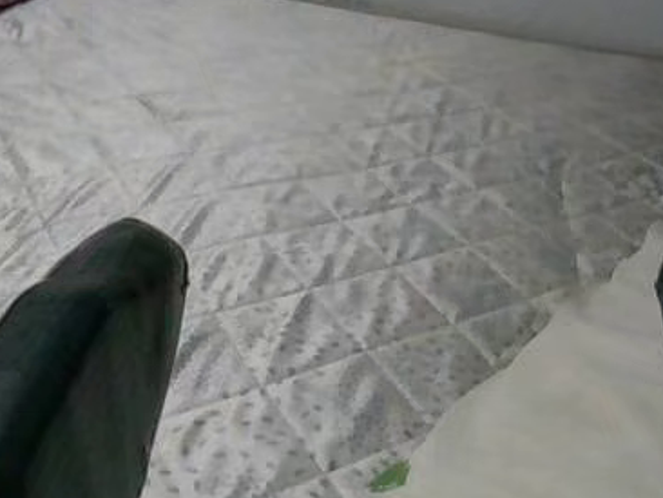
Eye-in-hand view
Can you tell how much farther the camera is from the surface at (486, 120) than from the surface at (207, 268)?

33.4 cm

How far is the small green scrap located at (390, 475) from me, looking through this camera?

43.3 cm

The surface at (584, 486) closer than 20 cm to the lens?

no

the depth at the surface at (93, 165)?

87.0 cm

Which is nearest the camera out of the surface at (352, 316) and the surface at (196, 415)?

the surface at (196, 415)

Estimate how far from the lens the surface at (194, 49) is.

119.4 cm

